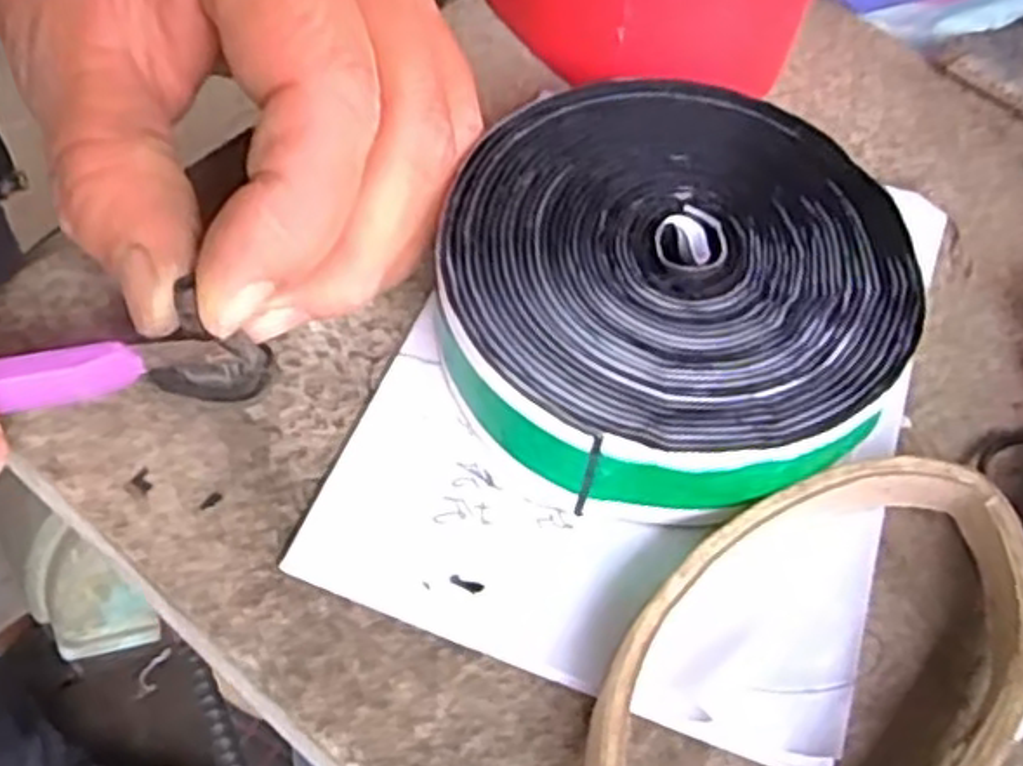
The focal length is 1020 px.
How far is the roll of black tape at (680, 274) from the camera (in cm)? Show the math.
Edges: (437, 302), (926, 302)
Actual size ≈ 10.1 cm
Size in the image = 926 - 437 = 489 px
Distance from the camera = focal length × actual size / size in the image = 1020 × 10.1 / 489 = 21.1 cm
